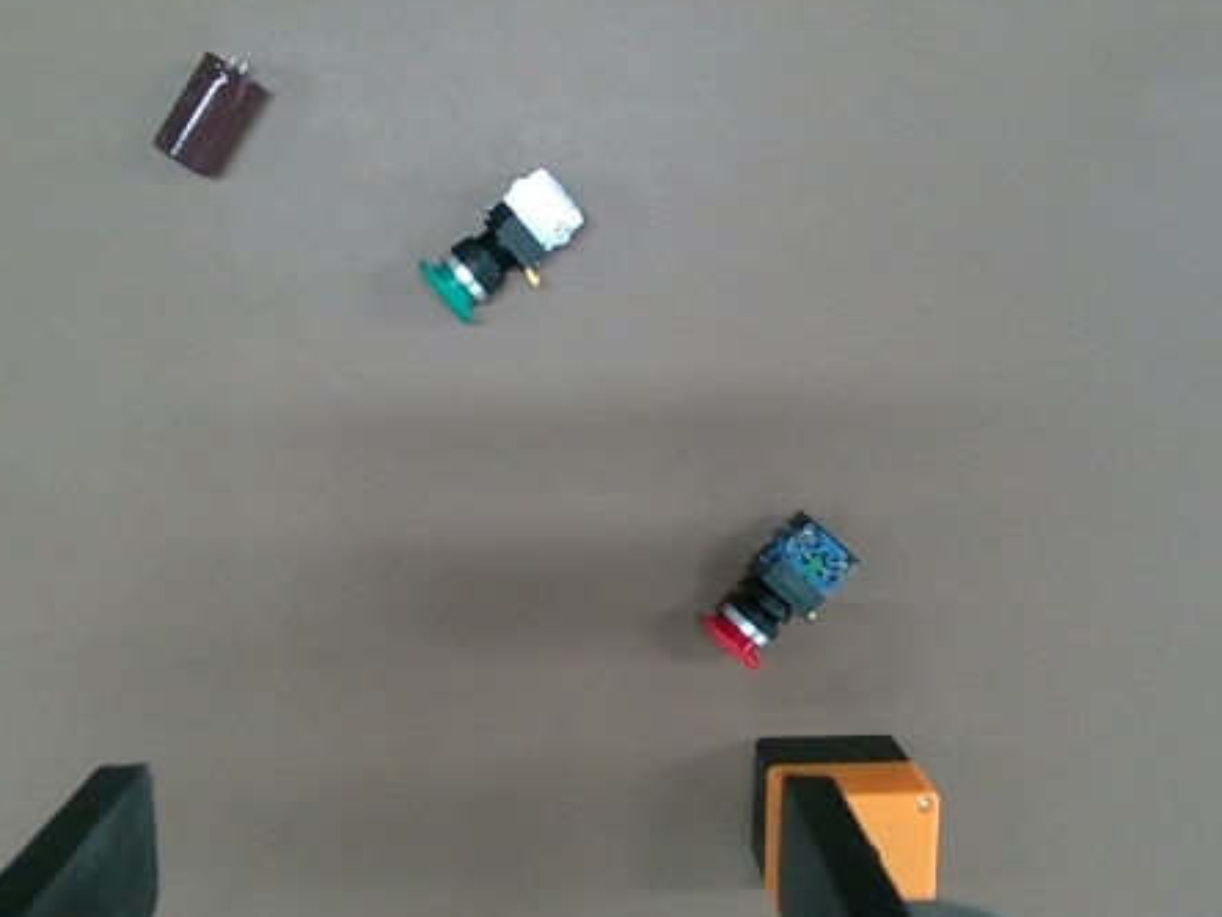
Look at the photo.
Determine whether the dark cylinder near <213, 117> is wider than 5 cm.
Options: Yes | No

No

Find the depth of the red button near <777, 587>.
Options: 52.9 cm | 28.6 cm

52.9 cm

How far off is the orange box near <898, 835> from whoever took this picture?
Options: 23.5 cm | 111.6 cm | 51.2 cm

51.2 cm

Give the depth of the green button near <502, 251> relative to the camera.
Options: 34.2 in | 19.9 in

19.9 in

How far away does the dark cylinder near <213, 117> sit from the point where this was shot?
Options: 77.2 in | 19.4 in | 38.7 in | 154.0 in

19.4 in

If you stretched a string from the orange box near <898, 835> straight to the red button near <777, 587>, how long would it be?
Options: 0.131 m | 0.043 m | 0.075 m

0.131 m

